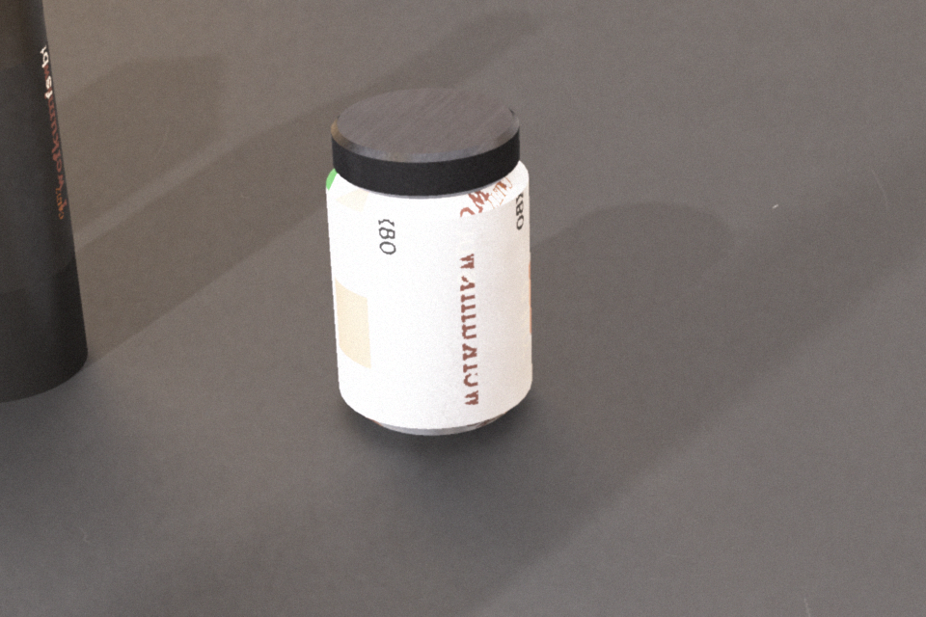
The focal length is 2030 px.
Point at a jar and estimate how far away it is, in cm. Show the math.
Location: (430, 259)
Edge pixels: (421, 89), (442, 434)
Apparent size = √((442 − 421)² + (434 − 89)²) = 346 px
True size ≈ 11.0 cm
Distance from the camera = focal length × true size / apparent size = 2030 × 11.0 / 346 = 64.5 cm
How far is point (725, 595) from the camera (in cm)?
57.0
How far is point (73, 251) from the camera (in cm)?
69.0
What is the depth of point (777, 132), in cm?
87.2
